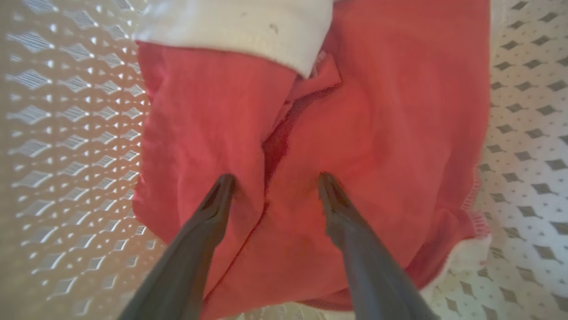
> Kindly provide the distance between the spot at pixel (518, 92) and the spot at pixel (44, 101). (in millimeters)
217 millimetres
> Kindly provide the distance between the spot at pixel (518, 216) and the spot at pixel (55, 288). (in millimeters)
222 millimetres
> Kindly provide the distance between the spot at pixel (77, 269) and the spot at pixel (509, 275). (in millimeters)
210 millimetres
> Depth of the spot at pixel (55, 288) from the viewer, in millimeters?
91 millimetres
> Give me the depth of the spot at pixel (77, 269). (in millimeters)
103 millimetres
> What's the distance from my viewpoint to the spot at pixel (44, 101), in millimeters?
73 millimetres
